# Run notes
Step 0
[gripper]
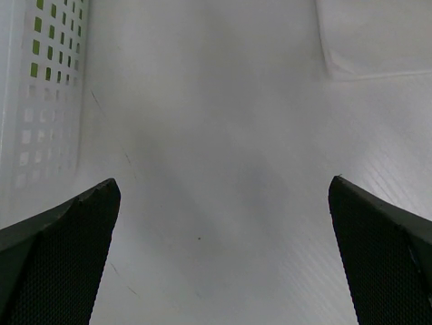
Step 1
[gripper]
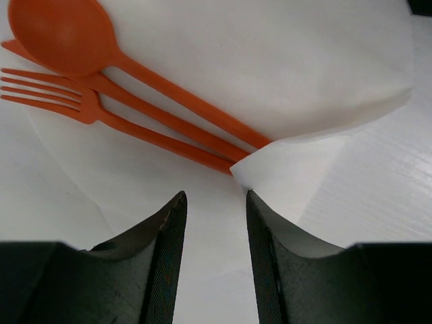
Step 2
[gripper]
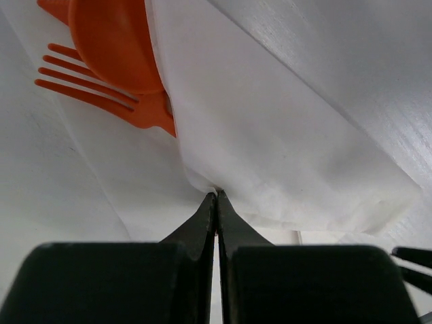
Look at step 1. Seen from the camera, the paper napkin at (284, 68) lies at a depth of 13 centimeters.
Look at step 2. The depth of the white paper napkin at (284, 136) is 13 centimeters.
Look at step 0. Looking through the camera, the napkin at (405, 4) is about 19 centimeters away.
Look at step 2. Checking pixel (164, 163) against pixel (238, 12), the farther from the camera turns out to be pixel (164, 163).
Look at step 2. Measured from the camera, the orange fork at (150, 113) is 12 centimeters away.
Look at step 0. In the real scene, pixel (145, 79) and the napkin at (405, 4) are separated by 16 centimeters, point to point.
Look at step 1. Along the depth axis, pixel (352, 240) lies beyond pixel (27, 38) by 6 centimeters.
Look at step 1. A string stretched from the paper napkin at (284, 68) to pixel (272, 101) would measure 2 centimeters.
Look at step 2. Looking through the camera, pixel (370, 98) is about 12 centimeters away.
